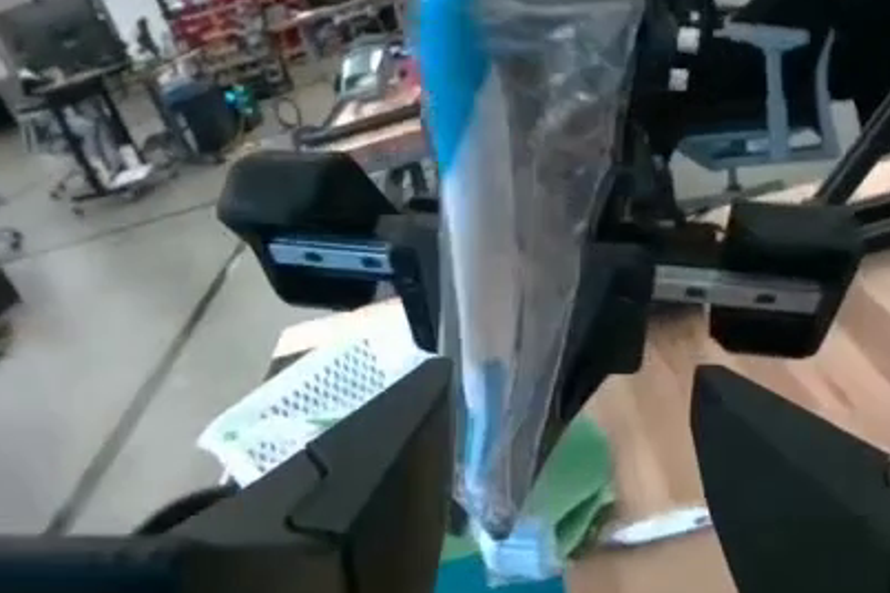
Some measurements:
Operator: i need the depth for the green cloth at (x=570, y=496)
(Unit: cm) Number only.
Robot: 48.7
